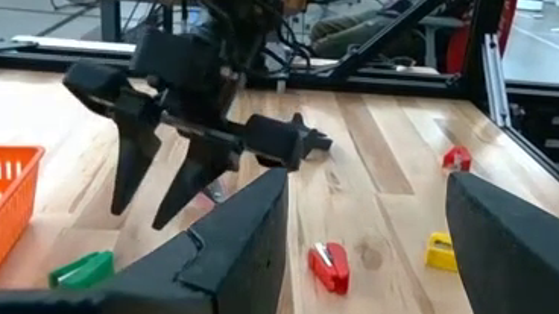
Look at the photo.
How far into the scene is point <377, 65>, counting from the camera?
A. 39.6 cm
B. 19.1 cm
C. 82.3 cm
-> C. 82.3 cm
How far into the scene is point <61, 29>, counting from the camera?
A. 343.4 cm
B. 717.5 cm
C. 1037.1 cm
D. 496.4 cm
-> A. 343.4 cm
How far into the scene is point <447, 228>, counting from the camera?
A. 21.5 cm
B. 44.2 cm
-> B. 44.2 cm
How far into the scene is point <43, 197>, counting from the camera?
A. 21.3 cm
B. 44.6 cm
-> B. 44.6 cm
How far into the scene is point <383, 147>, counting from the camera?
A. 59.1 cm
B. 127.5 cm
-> A. 59.1 cm
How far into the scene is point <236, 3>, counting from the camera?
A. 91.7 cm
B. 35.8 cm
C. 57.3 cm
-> B. 35.8 cm
